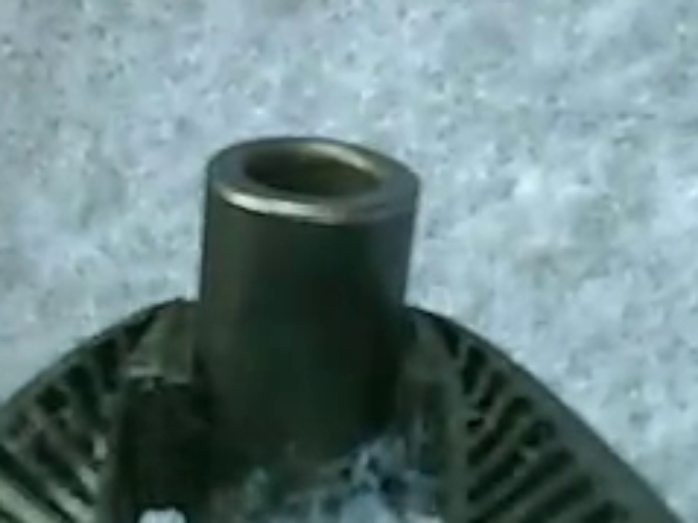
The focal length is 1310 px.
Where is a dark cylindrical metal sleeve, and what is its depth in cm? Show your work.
Location: (311, 220)
Endpoints: (200, 349), (401, 362)
Span in the image = sqrt((401 - 200)**2 + (362 - 349)**2) = 201 px
Physical span ~ 1.7 cm
Depth = focal length * physical span / span in the image = 1310 * 1.7 / 201 = 11.1 cm
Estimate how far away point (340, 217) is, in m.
0.105
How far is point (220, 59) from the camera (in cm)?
17.5
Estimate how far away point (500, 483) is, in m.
0.101
